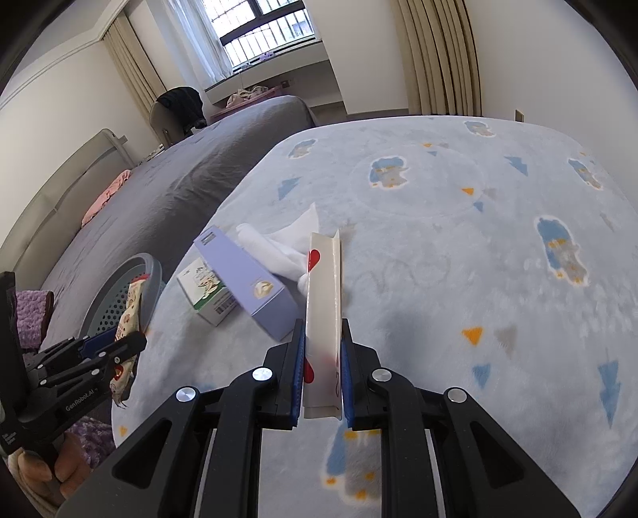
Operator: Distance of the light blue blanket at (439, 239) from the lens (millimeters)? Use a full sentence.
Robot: In this image, the depth of the light blue blanket at (439, 239) is roughly 205 mm.
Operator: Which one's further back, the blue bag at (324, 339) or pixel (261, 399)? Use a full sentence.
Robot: I can't spot any blue bag.
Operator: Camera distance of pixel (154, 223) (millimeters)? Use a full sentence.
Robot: Pixel (154, 223) sits 485 mm from the camera.
